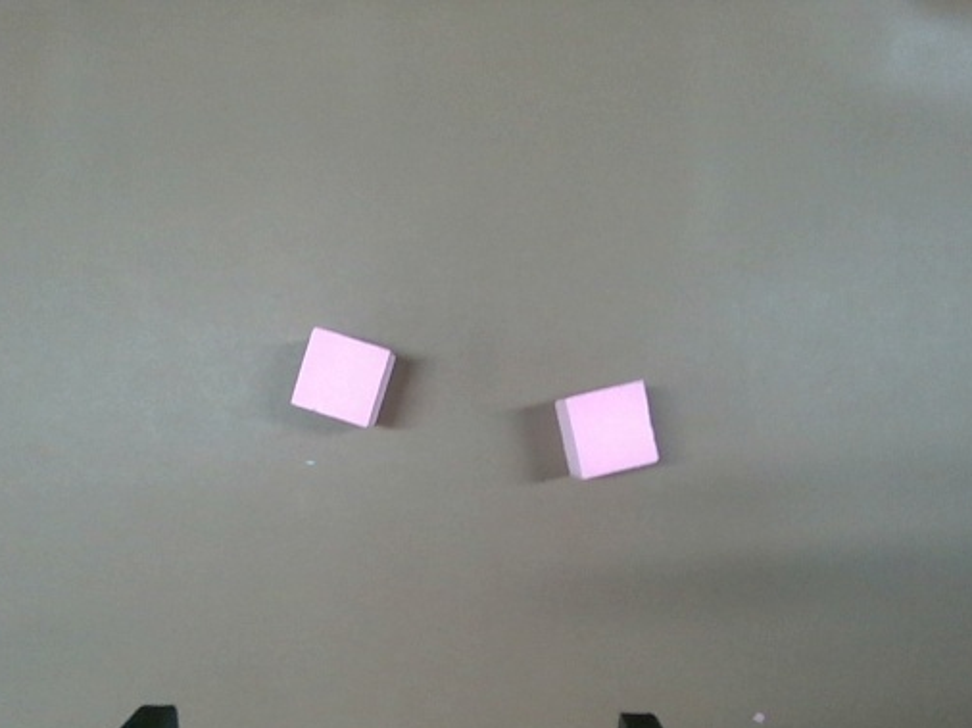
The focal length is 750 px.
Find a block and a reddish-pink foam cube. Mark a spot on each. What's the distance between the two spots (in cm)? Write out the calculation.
Block: pixel (344, 373), depth ≈ 55.3 cm
Reddish-pink foam cube: pixel (604, 423), depth ≈ 55.5 cm
Offset in the image plane ≈ 19.6 cm
Depth offset = 55.5 − 55.3 = 0.2 cm
Straight-line distance = √(offset in the image plane² + depth offset²) = √(19.6² + 0.2²) = 19.6 cm
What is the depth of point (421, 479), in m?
0.620
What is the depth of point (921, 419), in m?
0.615
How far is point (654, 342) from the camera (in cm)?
61.2
